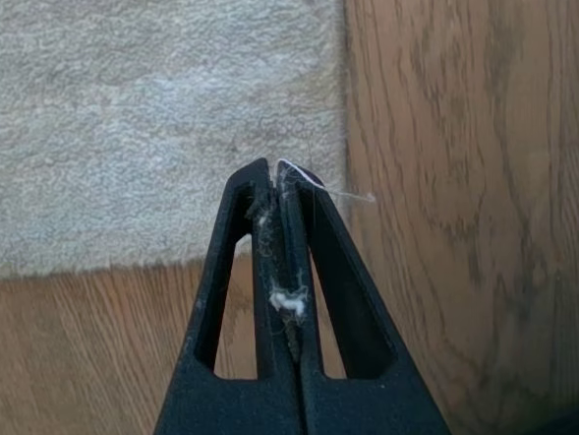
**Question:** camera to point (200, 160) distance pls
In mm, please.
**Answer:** Depth: 426 millimetres.

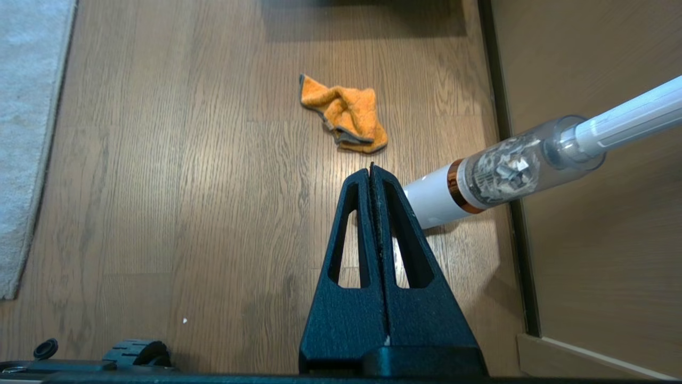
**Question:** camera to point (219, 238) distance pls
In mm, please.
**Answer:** Depth: 630 millimetres.

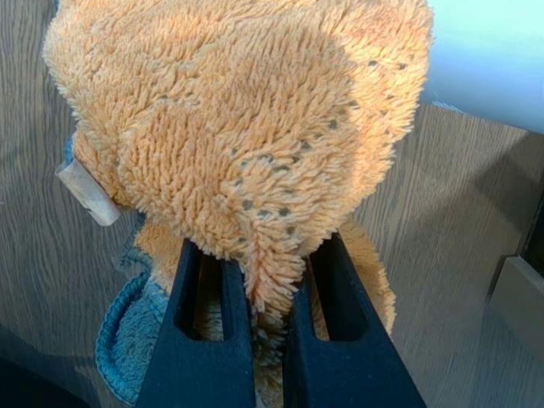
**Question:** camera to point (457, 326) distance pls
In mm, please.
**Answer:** Depth: 547 millimetres.

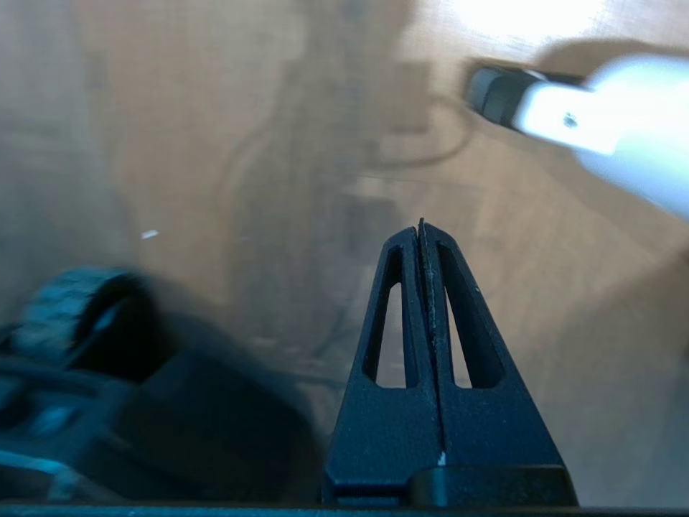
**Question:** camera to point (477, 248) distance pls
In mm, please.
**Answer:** Depth: 440 millimetres.

